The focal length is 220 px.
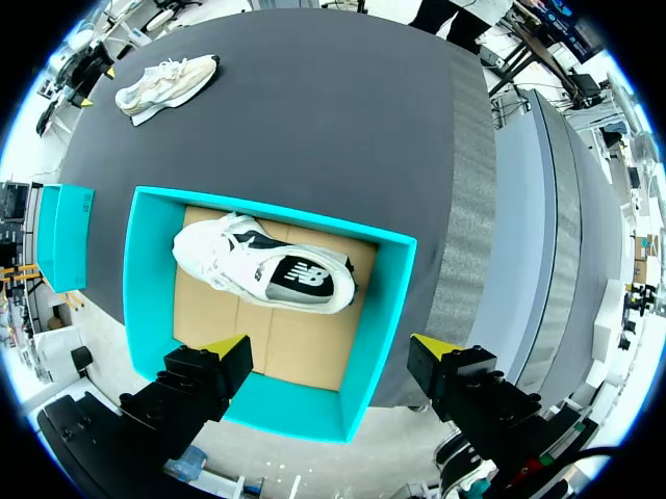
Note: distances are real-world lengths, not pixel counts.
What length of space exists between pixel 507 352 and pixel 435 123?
691 mm

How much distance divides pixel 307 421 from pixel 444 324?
0.302 metres

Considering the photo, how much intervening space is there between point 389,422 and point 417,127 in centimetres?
167.5

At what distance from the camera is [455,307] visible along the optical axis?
0.371 metres

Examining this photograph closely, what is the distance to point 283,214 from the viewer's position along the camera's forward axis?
213 millimetres

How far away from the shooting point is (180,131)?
0.335m

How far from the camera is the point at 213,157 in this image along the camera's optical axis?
34.1cm

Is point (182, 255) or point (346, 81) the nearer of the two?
point (182, 255)

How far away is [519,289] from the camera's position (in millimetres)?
505

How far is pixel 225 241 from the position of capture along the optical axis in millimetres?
268

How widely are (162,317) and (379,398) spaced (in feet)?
1.493

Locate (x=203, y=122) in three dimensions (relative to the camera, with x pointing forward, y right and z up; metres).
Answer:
(0.336, -0.264, 0.274)

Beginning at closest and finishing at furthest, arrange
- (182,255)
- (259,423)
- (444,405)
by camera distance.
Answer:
(444,405), (259,423), (182,255)

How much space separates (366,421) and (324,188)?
4.997 ft

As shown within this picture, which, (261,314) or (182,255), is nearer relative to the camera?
(182,255)

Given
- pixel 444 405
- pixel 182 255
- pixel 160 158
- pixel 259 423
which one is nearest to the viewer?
pixel 444 405

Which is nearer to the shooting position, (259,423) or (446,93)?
(259,423)

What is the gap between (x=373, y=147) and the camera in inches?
13.76

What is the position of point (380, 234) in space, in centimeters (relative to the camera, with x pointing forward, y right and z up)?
(21.7, 4.9, 2.0)

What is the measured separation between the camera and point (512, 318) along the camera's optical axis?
19.91 inches

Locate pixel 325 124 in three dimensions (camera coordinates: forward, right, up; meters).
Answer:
(0.345, -0.011, 0.234)

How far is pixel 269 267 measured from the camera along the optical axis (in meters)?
0.237

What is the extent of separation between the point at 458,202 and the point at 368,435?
162.8 centimetres
